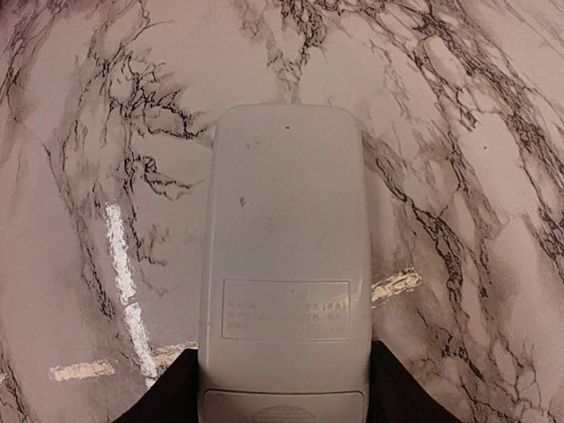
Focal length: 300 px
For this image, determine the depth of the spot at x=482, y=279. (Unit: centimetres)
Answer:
about 10.3 centimetres
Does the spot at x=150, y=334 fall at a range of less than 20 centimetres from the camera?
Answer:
yes
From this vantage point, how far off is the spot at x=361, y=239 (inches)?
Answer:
about 3.6 inches
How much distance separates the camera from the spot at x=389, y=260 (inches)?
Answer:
about 4.2 inches
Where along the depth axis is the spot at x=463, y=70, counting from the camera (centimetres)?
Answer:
about 13.7 centimetres
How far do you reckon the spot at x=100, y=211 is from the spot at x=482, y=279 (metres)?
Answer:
about 0.164 metres
